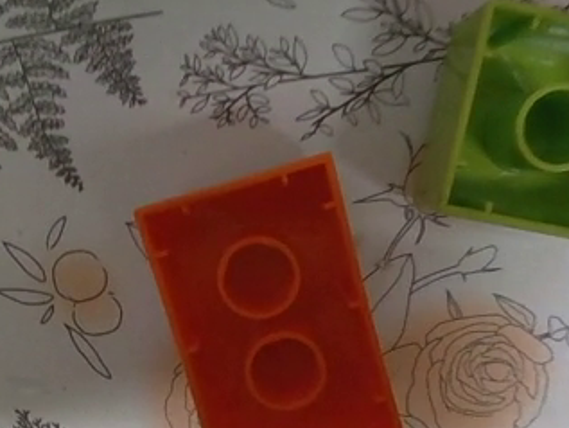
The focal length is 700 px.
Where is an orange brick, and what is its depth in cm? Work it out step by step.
Location: (266, 321)
Endpoints: (177, 349), (366, 296)
Size in the image = √((366 − 177)² + (349 − 296)²) = 196 px
Actual size ≈ 3.1 cm
Depth = focal length × actual size / size in the image = 700 × 3.1 / 196 = 11.1 cm
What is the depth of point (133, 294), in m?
0.135
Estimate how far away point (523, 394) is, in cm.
13.4
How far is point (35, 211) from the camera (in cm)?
13.3
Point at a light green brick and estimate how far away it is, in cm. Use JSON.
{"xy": [559, 121], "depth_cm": 11.0}
